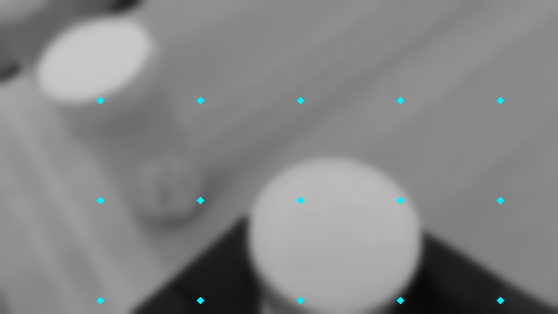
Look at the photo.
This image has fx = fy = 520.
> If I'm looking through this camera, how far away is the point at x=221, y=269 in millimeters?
80 mm
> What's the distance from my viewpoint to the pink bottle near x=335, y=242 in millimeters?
85 mm
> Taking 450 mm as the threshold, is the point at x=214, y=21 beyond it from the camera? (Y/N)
N
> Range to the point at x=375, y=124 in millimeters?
170 mm
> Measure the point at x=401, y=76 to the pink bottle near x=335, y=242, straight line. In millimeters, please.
109 mm
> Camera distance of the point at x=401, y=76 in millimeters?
180 mm
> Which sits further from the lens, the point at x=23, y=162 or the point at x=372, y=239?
the point at x=23, y=162
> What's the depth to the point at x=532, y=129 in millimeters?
160 mm
